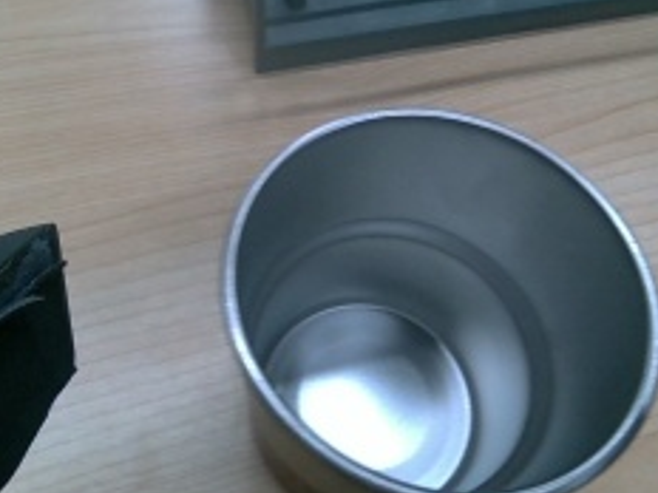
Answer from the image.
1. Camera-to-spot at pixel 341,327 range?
Roughly 18.6 centimetres
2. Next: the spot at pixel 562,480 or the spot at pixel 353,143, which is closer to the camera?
The spot at pixel 562,480
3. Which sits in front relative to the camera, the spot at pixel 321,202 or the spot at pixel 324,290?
The spot at pixel 321,202
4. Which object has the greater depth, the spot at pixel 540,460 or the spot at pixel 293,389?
The spot at pixel 293,389
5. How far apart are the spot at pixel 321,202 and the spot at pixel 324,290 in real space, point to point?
Roughly 4.3 centimetres
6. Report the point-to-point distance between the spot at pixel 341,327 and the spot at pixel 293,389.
Roughly 2.3 centimetres
